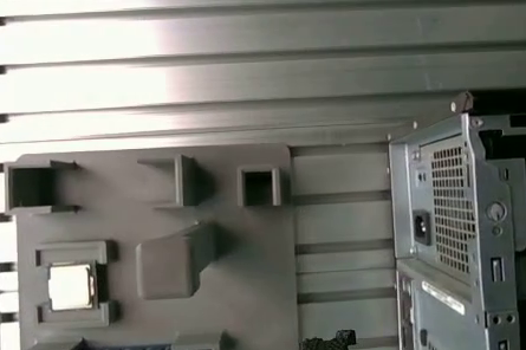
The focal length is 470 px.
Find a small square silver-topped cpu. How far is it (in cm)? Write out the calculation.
Pixel: (70, 280)
Edge pixels: (49, 287), (93, 287)
Size in the image = 93 - 49 = 44 px
Physical size ~ 3.4 cm
Depth = focal length * physical size / size in the image = 470 * 3.4 / 44 = 36.3 cm
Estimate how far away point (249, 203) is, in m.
0.362
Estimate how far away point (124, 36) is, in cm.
38.3
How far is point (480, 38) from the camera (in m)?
0.392
